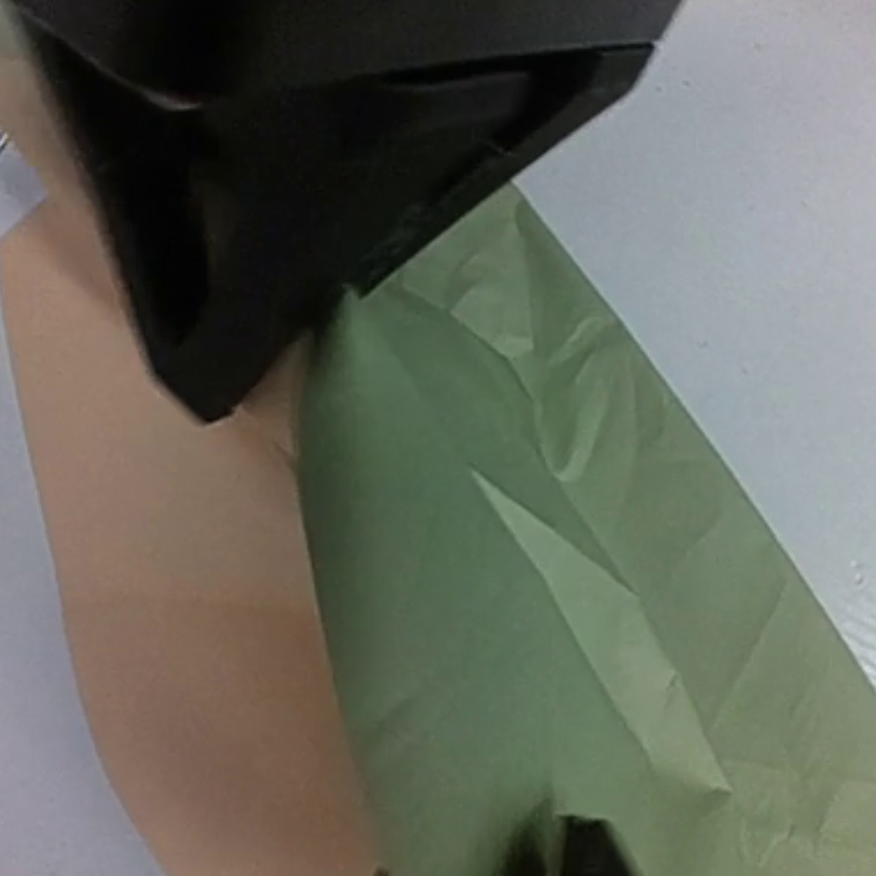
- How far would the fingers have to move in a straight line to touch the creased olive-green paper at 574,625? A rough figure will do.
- 0.17 m
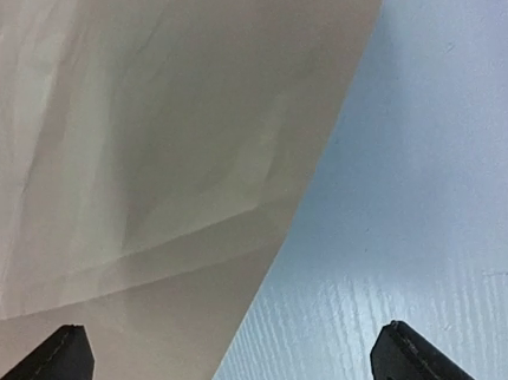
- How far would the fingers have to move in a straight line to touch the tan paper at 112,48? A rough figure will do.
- 0.13 m
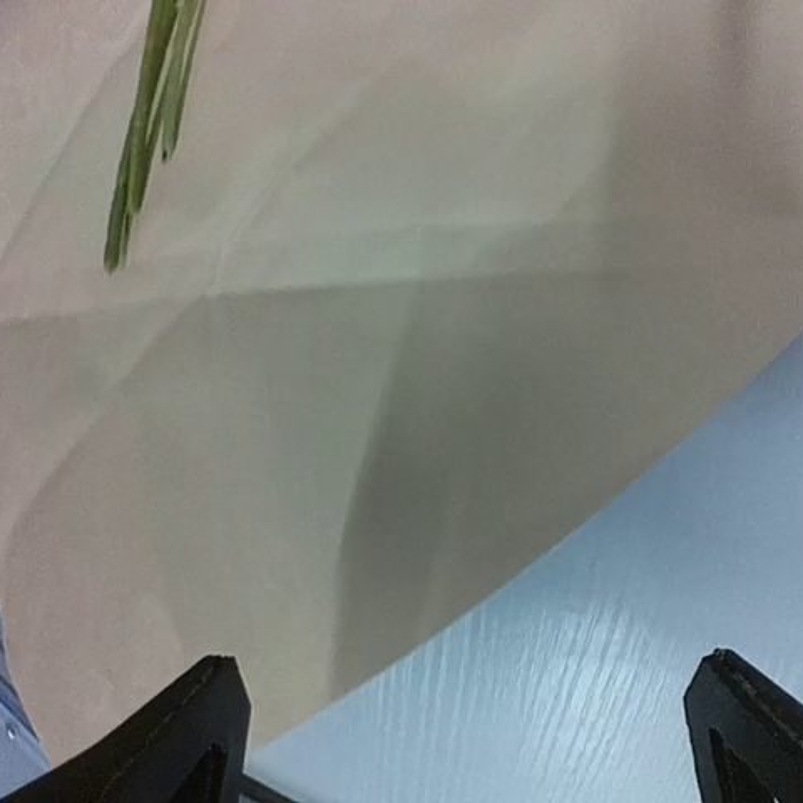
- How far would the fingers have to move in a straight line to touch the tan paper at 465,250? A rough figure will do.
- 0.10 m
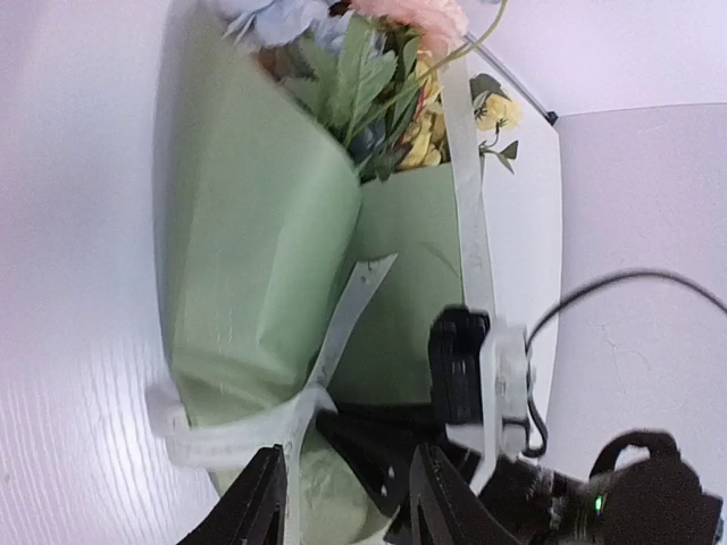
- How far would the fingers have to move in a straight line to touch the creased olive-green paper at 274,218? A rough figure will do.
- 0.11 m
